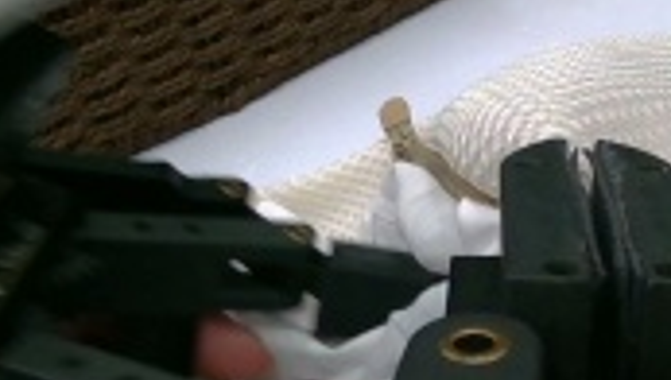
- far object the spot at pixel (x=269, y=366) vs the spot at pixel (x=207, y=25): the spot at pixel (x=207, y=25)
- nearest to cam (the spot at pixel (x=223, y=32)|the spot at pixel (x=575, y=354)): the spot at pixel (x=575, y=354)
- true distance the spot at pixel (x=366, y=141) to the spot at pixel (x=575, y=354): 28.4 centimeters
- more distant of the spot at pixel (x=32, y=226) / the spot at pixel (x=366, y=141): the spot at pixel (x=366, y=141)
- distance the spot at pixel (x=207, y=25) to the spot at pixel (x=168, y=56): 2.1 centimeters
